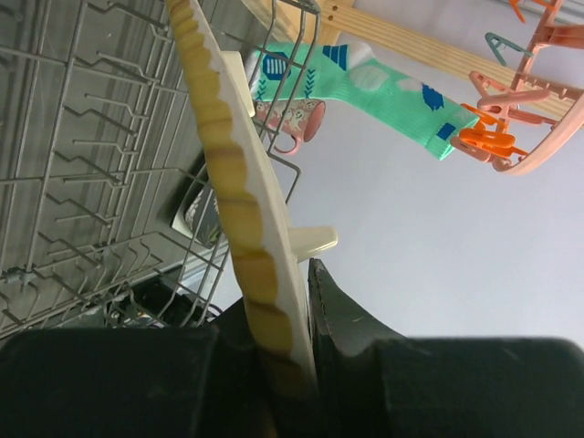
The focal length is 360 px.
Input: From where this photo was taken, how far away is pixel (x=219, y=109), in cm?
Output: 8.0 centimeters or so.
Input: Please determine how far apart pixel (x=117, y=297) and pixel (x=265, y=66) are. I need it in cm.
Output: About 45.2 centimeters.
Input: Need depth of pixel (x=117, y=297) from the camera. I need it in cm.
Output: It's roughly 58.1 centimeters from the lens.
